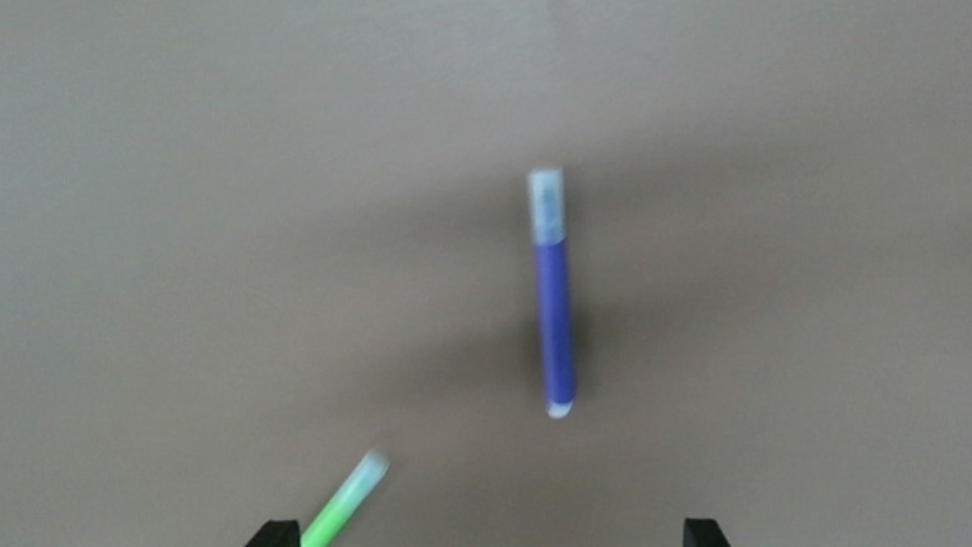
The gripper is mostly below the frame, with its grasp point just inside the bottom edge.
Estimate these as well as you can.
Operator: how much left or right till im lined up with the purple pen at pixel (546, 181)
Robot: 0.6 in right.
Operator: What's the approach distance from the fingertips to the purple pen?
Robot: 6.6 in.
